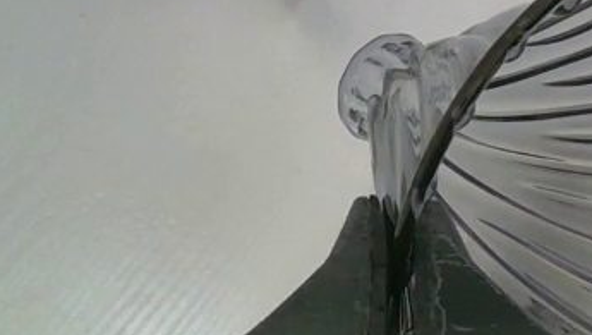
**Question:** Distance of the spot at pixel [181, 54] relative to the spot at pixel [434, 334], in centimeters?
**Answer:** 13.7

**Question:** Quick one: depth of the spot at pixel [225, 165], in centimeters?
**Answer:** 22.0

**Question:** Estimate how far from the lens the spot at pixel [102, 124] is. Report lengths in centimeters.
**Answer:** 19.2

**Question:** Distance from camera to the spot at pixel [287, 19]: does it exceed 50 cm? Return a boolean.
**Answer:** False

